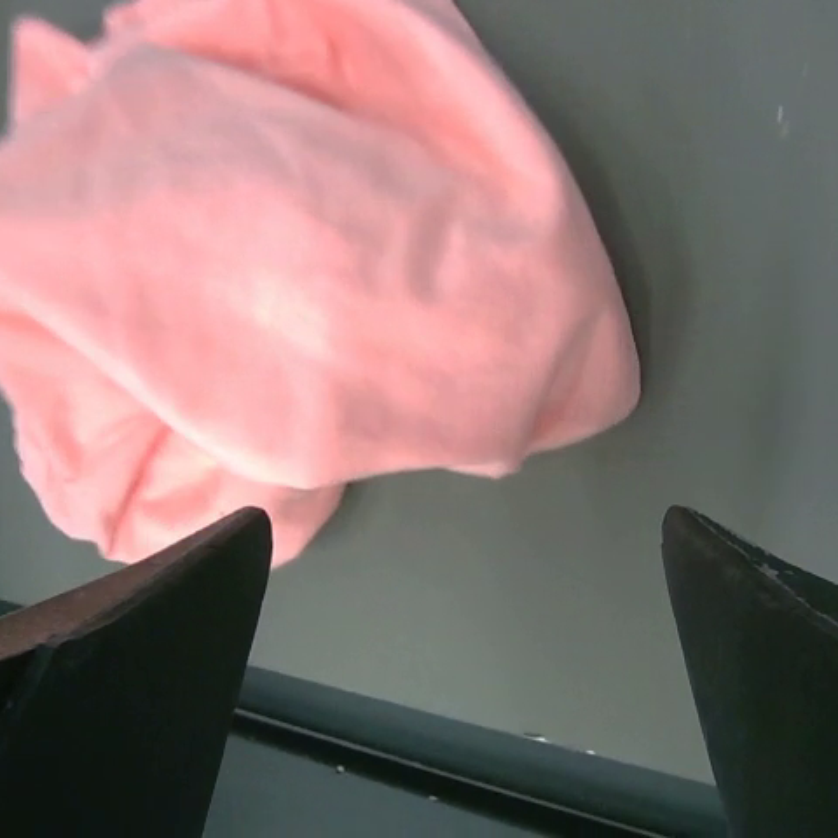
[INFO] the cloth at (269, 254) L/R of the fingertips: Left.
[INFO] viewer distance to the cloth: 21.8 cm.
